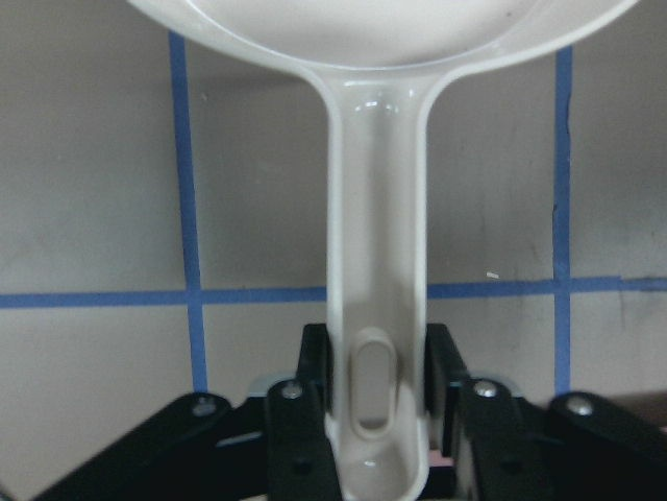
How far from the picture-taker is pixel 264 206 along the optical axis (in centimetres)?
31.6

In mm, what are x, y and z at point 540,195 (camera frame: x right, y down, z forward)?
(131, -35, 312)

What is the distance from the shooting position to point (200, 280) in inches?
12.57

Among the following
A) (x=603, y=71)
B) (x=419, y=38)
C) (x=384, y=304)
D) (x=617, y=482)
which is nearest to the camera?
(x=617, y=482)

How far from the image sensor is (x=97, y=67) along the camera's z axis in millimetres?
312

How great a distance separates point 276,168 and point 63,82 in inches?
5.87

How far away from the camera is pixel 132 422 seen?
31.9 centimetres

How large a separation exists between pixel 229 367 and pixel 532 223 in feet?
0.715

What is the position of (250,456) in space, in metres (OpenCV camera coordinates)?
(-0.019, 0.044, 0.102)

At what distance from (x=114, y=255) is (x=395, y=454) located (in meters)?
0.241

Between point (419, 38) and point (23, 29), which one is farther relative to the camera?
point (23, 29)

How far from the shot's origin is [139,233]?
318 mm

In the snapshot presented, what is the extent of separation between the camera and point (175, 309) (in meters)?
0.319

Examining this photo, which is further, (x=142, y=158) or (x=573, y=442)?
(x=142, y=158)

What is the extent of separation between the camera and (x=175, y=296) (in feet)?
1.047

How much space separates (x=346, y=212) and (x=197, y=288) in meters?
0.192

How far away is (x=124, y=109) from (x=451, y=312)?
0.822 ft

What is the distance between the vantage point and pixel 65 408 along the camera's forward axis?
0.320 meters

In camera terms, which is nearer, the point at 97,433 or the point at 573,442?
the point at 573,442

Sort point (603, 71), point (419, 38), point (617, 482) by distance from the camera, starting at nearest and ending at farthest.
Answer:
point (617, 482)
point (419, 38)
point (603, 71)

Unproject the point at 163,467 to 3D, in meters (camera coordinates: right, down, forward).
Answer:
(-0.032, 0.040, 0.089)

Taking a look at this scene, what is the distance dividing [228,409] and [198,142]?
0.246 m

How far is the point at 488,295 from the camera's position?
31.2 cm
